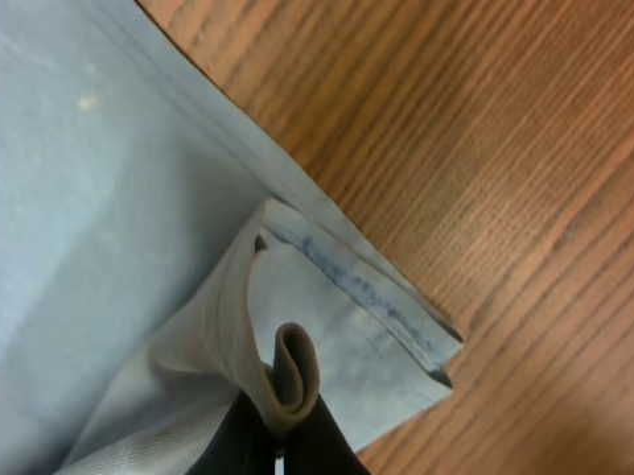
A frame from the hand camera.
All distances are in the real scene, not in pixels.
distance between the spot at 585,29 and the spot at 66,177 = 189 millimetres
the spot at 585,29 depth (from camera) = 151 millimetres
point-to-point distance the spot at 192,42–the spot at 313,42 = 41 millimetres
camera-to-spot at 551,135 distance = 163 millimetres
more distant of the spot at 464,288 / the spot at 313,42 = The spot at 464,288
